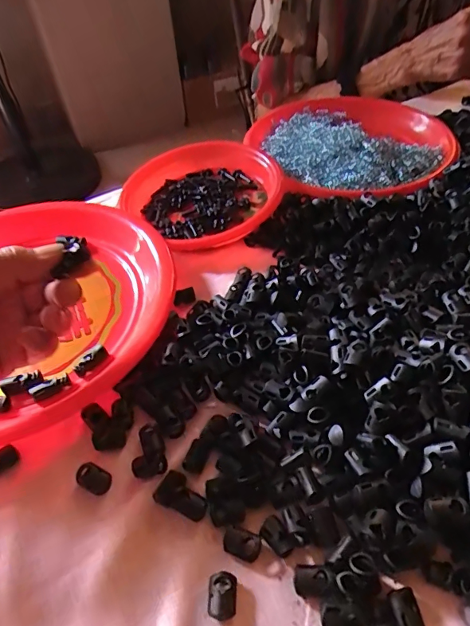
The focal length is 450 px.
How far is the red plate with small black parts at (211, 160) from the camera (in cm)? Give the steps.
Edges: (120, 196), (282, 196)
Physical size ≈ 16.6 cm
Apparent size = 282 - 120 = 162 px
Distance from the camera = focal length * physical size / apparent size = 450 * 16.6 / 162 = 46.1 cm
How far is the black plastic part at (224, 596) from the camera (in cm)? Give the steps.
Edges: (223, 570), (221, 622)
Physical size ≈ 2.6 cm
Apparent size = sqrt((223 - 221)^2 + (622 - 570)^2) = 52 px
Distance from the camera = focal length * physical size / apparent size = 450 * 2.6 / 52 = 22.5 cm
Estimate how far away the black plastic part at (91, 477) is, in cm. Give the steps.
Edges: (77, 469), (109, 489)
Physical size ≈ 2.3 cm
Apparent size = sqrt((109 - 77)^2 + (489 - 469)^2) = 38 px
Distance from the camera = focal length * physical size / apparent size = 450 * 2.3 / 38 = 27.2 cm
